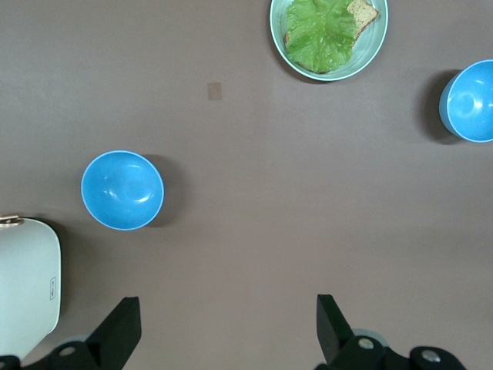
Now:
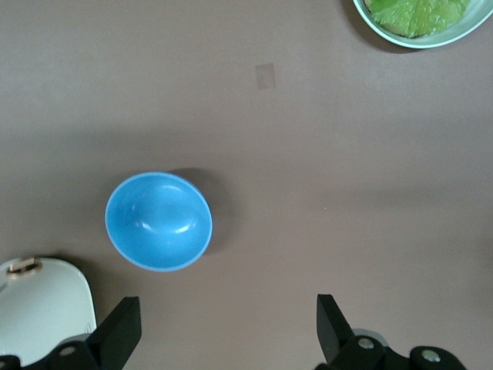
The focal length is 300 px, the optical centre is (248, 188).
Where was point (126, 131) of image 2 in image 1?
[107, 121]
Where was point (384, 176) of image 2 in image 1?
[302, 173]
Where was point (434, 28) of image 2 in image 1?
[330, 68]
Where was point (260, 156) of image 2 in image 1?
[207, 149]
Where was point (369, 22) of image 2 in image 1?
[286, 60]
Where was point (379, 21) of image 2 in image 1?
[292, 59]
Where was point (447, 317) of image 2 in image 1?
[356, 298]
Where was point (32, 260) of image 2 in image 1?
[17, 216]
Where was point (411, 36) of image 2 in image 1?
[316, 72]
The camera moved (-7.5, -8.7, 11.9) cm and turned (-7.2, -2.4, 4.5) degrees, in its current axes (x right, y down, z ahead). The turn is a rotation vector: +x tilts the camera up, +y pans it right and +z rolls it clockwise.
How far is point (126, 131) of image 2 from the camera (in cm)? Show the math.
In image 1: (107, 121)
Lens distortion: small
Corrected for the turn = (107, 121) rotated by (7.2, 2.4, -4.5) degrees = (111, 93)
Shift in y = 93 - 131 = -38 px
Pixels from centre = 93 - 188 = -95 px
Depth = (focal length * move down - pixels from centre * move ahead) / shift = (300 * (-8.7) - (-95) * 11.9) / (-38) = (-2610 - (-1130.5)) / (-38) = -1479.5 / (-38) = 38.9 cm
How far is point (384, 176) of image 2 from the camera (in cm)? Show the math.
In image 1: (302, 173)
Lens distortion: small
Corrected for the turn = (302, 173) rotated by (7.2, 2.4, -4.5) degrees = (313, 130)
Shift in x = 313 - 384 = -71 px
Pixels from centre = 313 - 248 = 65 px
Depth = (focal length * move right - pixels from centre * move ahead) / shift = (300 * (-7.5) - 65 * 11.9) / (-71) = (-2250 - 773.5) / (-71) = -3023.5 / (-71) = 42.6 cm
